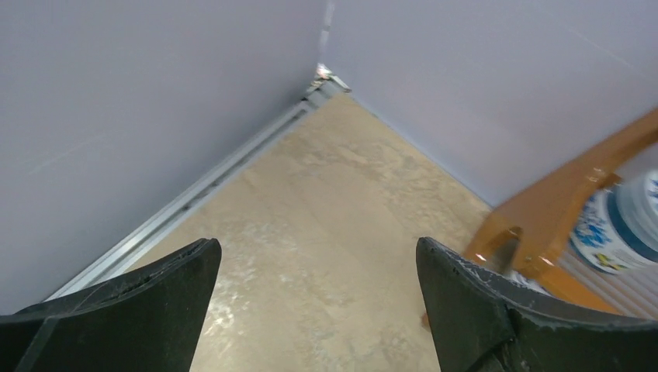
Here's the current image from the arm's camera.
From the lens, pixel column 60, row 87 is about 23 cm away.
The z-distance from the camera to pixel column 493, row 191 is 44 cm.
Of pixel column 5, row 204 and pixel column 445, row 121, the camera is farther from pixel column 445, row 121.
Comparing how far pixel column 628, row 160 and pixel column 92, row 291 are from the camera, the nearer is pixel column 92, row 291.
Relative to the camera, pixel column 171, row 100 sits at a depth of 32 cm.
